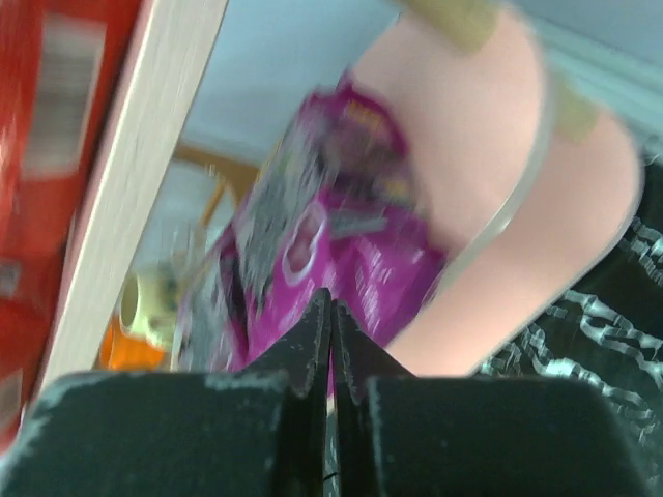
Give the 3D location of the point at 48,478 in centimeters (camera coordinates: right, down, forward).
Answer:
(-2.1, 1.6, 2.9)

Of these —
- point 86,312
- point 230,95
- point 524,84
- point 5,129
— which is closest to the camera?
point 5,129

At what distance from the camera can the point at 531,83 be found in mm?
203

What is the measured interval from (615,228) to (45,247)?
1.193 ft

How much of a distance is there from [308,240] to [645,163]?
0.301 metres

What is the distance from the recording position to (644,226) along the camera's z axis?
319mm

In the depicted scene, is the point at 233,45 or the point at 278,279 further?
the point at 233,45

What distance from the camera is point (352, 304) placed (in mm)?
179

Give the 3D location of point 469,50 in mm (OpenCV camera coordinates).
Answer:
(77, -116, 231)

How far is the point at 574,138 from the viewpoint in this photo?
0.336 meters

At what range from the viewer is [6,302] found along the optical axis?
14.6 centimetres

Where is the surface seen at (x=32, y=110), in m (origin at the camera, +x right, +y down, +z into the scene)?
(-0.080, -0.038, 0.106)

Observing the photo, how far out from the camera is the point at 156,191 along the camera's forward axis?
4.82 inches

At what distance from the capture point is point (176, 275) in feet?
1.781

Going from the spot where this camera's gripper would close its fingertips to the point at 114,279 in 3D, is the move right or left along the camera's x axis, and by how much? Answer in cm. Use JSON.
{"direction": "left", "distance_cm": 7.3}

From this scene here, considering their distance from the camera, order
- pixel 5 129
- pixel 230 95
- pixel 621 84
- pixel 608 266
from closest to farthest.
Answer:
pixel 5 129, pixel 608 266, pixel 621 84, pixel 230 95

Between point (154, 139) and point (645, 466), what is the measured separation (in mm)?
390

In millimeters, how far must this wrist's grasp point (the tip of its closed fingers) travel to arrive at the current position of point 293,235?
61

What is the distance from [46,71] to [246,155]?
1.709 ft

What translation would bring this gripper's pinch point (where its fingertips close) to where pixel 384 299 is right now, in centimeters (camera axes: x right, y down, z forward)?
(2.3, 0.1, 2.9)

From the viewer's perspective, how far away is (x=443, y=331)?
419 millimetres

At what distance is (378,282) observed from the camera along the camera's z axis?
0.586ft

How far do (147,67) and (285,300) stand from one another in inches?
4.80

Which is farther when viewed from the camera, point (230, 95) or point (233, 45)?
point (230, 95)

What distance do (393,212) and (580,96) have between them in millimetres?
213

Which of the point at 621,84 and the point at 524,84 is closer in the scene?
the point at 524,84

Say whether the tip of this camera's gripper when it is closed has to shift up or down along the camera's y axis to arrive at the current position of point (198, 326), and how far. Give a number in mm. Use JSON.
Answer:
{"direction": "down", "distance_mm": 37}
